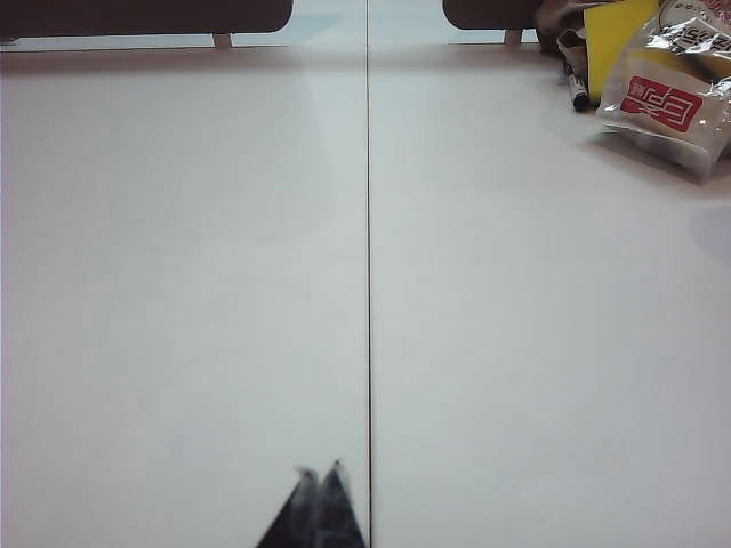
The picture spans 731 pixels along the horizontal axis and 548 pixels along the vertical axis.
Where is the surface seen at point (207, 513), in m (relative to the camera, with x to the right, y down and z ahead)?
(-0.065, 0.095, 0.205)

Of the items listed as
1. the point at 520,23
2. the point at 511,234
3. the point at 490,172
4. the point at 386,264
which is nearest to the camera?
the point at 386,264

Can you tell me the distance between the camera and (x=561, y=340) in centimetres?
27.7

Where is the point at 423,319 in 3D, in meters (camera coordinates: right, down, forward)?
(0.029, 0.026, 0.291)

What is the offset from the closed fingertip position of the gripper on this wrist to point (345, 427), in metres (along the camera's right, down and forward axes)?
(-0.003, 0.033, 0.140)

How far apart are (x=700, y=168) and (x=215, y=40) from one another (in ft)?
2.013

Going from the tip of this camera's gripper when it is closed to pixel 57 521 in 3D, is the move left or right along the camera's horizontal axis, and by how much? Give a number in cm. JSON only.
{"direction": "left", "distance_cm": 11.4}

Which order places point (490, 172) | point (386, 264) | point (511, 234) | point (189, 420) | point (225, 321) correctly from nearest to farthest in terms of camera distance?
point (189, 420)
point (225, 321)
point (386, 264)
point (511, 234)
point (490, 172)

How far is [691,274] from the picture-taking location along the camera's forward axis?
1.051 ft

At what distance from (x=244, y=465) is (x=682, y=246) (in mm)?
303

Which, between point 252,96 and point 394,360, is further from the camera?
point 252,96

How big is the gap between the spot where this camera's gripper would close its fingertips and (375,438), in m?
0.141

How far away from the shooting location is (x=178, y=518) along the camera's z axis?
204mm

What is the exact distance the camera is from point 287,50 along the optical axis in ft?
2.324

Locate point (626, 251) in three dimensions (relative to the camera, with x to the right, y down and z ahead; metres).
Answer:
(0.166, -0.013, 0.340)

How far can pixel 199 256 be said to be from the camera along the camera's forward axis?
34.1 cm

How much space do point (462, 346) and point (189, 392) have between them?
0.139 meters

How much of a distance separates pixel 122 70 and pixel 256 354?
54.4cm

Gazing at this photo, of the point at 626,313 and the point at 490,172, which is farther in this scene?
the point at 490,172

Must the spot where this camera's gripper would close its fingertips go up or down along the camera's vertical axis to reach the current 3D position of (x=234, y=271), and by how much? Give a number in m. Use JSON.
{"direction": "up", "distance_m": 0.038}

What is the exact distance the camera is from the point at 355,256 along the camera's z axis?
33.9 cm

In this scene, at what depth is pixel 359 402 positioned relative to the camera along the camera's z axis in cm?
24.6

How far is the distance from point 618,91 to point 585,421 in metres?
0.327

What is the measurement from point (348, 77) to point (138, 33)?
311 mm

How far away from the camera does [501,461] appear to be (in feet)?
0.727

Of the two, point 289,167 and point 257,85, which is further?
point 257,85

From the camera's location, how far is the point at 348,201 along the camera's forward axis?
394mm
